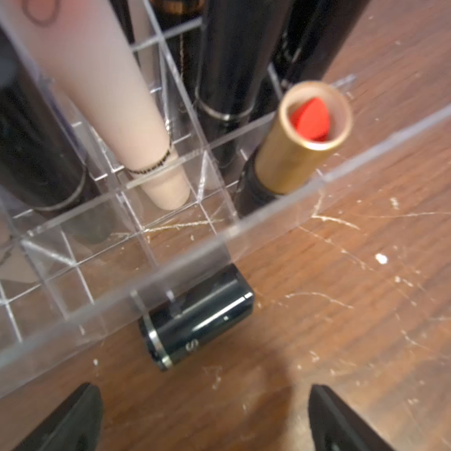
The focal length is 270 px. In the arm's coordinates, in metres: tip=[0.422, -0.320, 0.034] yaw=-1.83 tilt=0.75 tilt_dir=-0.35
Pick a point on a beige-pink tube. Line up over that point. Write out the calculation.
Beige-pink tube: pixel (109, 105)
Going straight down, the gripper lands at: (199, 384)
Gap right in the picture ≈ -0.027 m
Gap up in the picture ≈ 0.071 m
Picture right, in the arm's axes = (cos(yaw), sin(yaw)) = (cos(-1.83), sin(-1.83)) = (-0.256, -0.967)
Picture up, in the arm's axes = (-sin(yaw), cos(yaw)) = (0.967, -0.256)
Move = gap right × picture right + gap up × picture up = -0.027 × (-0.256, -0.967) + 0.071 × (0.967, -0.256) = (0.076, 0.008) m
Goal = tip + move = (0.422, -0.320) + (0.076, 0.008) = (0.498, -0.312) m
Length of the move = √(0.076² + 0.008²) = 0.076 m
Already lined up (within 0.02 m)? 0.076 ≥ 0.02, so no
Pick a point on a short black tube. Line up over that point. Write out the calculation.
Short black tube: pixel (197, 316)
Going straight down, the gripper lands at: (199, 384)
Gap right in the picture ≈ -0.002 m
Gap up in the picture ≈ 0.023 m
Picture right, in the arm's axes = (cos(yaw), sin(yaw)) = (cos(-1.83), sin(-1.83)) = (-0.256, -0.967)
Picture up, in the arm's axes = (-sin(yaw), cos(yaw)) = (0.967, -0.256)
Move = gap right × picture right + gap up × picture up = -0.002 × (-0.256, -0.967) + 0.023 × (0.967, -0.256) = (0.023, -0.004) m
Goal = tip + move = (0.422, -0.320) + (0.023, -0.004) = (0.445, -0.324) m
Length of the move = √(0.023² + (-0.004)²) = 0.023 m
Already lined up (within 0.02 m)? 0.023 ≥ 0.02, so no
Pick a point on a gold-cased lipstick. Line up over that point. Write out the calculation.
Gold-cased lipstick: pixel (294, 155)
Going straight down, the gripper lands at: (199, 384)
Gap right in the picture ≈ 0.021 m
Gap up in the picture ≈ 0.059 m
Picture right, in the arm's axes = (cos(yaw), sin(yaw)) = (cos(-1.83), sin(-1.83)) = (-0.256, -0.967)
Picture up, in the arm's axes = (-sin(yaw), cos(yaw)) = (0.967, -0.256)
Move = gap right × picture right + gap up × picture up = 0.021 × (-0.256, -0.967) + 0.059 × (0.967, -0.256) = (0.052, -0.035) m
Goal = tip + move = (0.422, -0.320) + (0.052, -0.035) = (0.474, -0.355) m
Length of the move = √(0.052² + (-0.035)²) = 0.063 m
Already lined up (within 0.02 m)? 0.063 ≥ 0.02, so no
